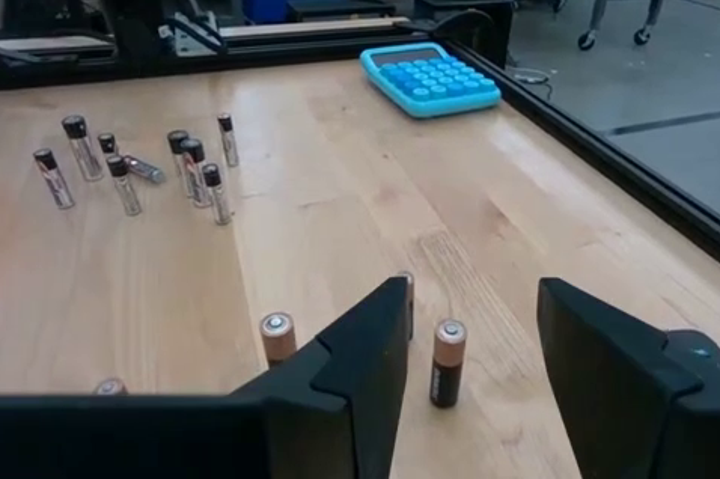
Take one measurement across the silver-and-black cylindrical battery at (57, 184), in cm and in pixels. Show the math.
Real span ≈ 4.2 cm
Endpoints: (40, 149), (67, 206)
Apparent span = √((67 - 40)² + (206 - 149)²) = 63 px
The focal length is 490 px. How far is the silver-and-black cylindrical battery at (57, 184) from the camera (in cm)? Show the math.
Depth = focal length × real span / apparent span = 490 × 4.2 / 63 = 32.7 cm
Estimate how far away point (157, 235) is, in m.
0.33
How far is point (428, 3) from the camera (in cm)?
227.3
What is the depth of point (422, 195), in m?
0.38
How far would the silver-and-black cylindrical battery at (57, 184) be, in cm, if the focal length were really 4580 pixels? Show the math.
Depth = focal length × real span / apparent span = 4580 × 4.2 / 63 = 305.3 cm
